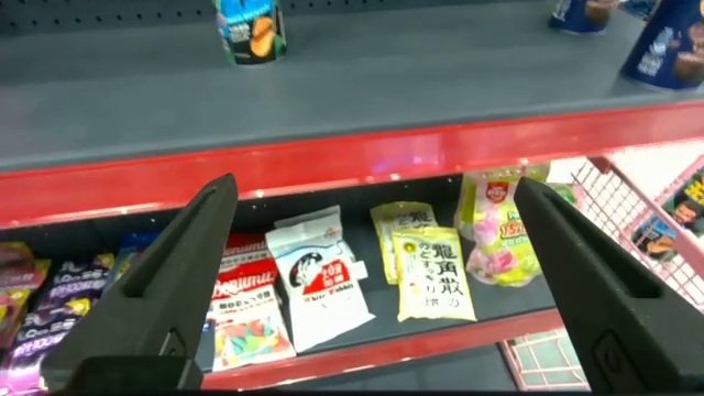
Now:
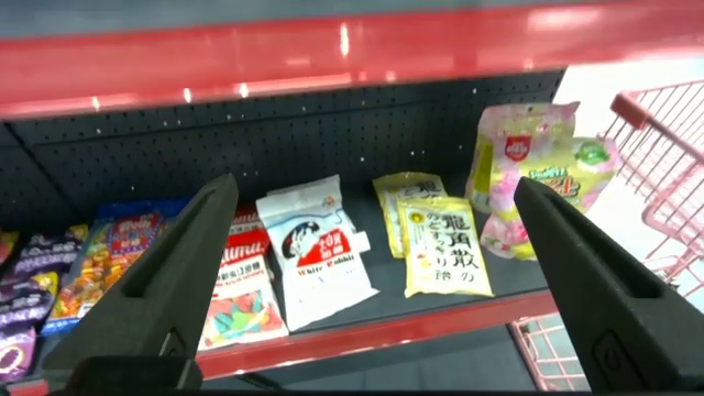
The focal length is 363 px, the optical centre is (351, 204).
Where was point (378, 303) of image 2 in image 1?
[375, 326]
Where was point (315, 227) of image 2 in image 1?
[318, 257]
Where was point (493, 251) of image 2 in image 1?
[477, 278]
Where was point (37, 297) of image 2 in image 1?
[72, 321]
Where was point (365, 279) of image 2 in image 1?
[363, 305]
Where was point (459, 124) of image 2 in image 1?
hidden
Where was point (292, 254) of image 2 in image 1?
[298, 283]
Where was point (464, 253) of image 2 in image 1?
[451, 281]
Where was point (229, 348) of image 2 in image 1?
[243, 367]
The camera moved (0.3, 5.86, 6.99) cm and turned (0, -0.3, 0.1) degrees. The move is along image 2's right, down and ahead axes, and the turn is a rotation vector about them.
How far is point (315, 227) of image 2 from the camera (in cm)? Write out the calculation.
In image 1: (318, 257)
Lens distortion: small
With the camera's turn undone = (318, 257) rotated by (0, 0.3, -0.1) degrees = (320, 257)
Disparity in y = 257 - 227 = 30 px
Pixels from centre = 257 - 204 = 53 px
Depth = (focal length × move down - pixels from centre × move ahead) / disparity = (363 × 5.86 - 53 × 6.99) / 30 = (2127.18 - 370.47) / 30 = 1756.71 / 30 = 58.6 cm
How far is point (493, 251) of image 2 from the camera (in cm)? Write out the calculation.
In image 1: (477, 278)
Lens distortion: small
With the camera's turn undone = (477, 278) rotated by (0, 0.3, -0.1) degrees = (479, 278)
Disparity in y = 278 - 251 = 27 px
Pixels from centre = 278 - 204 = 74 px
Depth = (focal length × move down - pixels from centre × move ahead) / disparity = (363 × 5.86 - 74 × 6.99) / 27 = (2127.18 - 517.26) / 27 = 1609.92 / 27 = 59.6 cm
